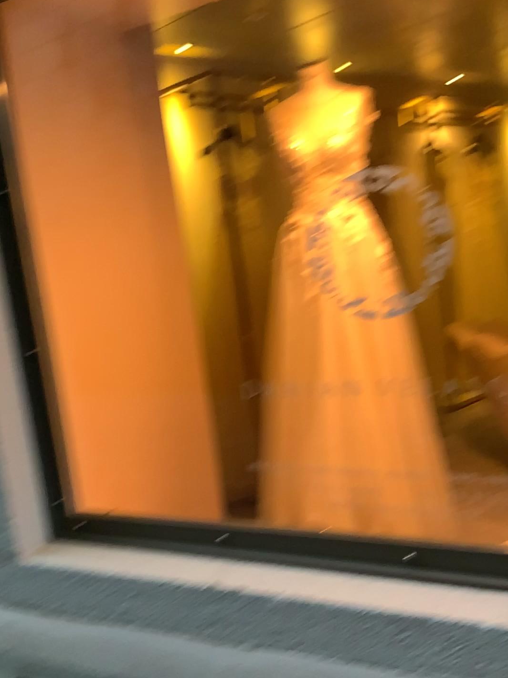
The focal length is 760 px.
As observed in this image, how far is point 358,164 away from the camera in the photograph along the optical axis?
2.67 meters

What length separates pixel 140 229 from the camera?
2.82 metres

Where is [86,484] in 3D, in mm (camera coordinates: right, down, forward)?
(-556, 481, 2518)

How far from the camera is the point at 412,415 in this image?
266cm

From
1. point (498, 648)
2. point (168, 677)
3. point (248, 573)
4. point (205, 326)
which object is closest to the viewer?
point (498, 648)

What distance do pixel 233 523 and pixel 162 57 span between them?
189 cm

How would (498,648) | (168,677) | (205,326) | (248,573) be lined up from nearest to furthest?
(498,648), (248,573), (168,677), (205,326)

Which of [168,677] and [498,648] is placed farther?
[168,677]

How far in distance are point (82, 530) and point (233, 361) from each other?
4.96 feet

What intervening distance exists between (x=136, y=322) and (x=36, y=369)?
0.50 metres

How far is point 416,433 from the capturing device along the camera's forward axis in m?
2.65

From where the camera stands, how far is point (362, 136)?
2.69m

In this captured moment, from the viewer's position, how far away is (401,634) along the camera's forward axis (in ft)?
5.61

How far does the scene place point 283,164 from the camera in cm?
269

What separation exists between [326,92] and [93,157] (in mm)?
827

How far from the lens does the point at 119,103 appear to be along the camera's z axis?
2.75 meters

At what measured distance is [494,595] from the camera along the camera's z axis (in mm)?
1614

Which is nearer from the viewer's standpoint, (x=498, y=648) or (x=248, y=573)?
(x=498, y=648)

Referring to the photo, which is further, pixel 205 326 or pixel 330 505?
pixel 205 326

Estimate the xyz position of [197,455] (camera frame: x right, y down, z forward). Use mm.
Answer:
(-230, 473, 3097)

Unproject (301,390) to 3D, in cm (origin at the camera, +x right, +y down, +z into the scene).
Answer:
(17, 18, 270)

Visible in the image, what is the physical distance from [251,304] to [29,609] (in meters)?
1.90

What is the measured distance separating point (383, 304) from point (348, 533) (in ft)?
3.24
